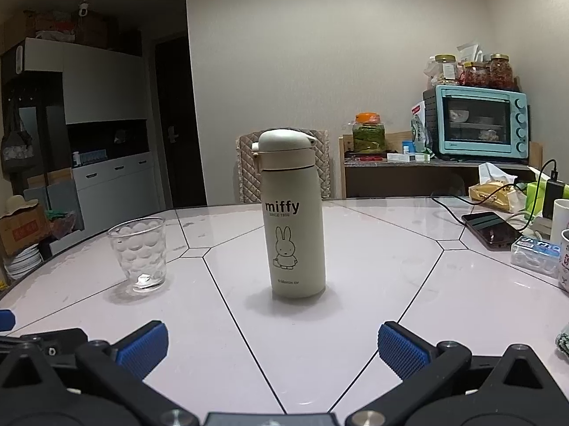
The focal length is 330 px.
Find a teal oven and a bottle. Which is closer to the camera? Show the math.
Teal oven: pixel (469, 122), depth ≈ 112.6 cm
Bottle: pixel (284, 154), depth ≈ 32.5 cm
Depths: 32.5 < 112.6
Closer: bottle
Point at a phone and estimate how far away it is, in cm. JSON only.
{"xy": [491, 229], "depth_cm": 48.5}
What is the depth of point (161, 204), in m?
3.378
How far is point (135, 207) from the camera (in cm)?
294.8
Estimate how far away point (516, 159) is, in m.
1.095
